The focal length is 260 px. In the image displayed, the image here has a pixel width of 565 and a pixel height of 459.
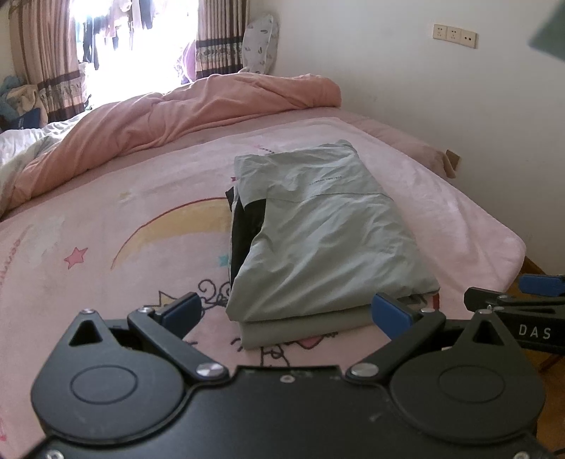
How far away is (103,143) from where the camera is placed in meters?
0.67

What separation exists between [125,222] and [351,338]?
0.45 m

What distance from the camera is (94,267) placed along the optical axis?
365mm

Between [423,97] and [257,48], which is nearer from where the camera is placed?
[423,97]

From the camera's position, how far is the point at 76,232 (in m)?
0.42

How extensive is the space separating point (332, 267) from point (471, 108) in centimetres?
139.3

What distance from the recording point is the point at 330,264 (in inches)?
13.30

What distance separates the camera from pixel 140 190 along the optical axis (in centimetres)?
53.9

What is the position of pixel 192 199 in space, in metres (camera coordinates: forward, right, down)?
(0.511, -0.196, -0.074)

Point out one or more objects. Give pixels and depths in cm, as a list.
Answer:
- rumpled salmon-pink duvet [184, 117]: 82.8 cm

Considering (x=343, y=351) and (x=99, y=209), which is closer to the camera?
(x=343, y=351)

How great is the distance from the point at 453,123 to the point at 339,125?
2.801 feet

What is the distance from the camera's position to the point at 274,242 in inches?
14.29

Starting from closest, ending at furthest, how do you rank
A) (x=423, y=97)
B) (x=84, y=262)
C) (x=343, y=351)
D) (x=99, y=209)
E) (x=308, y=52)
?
(x=343, y=351)
(x=84, y=262)
(x=99, y=209)
(x=423, y=97)
(x=308, y=52)

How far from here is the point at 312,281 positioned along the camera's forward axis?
1.052 feet

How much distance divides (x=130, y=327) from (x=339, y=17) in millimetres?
2166

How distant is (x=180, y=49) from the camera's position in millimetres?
2192

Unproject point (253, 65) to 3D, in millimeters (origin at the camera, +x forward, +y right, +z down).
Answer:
(2283, -360, -1737)
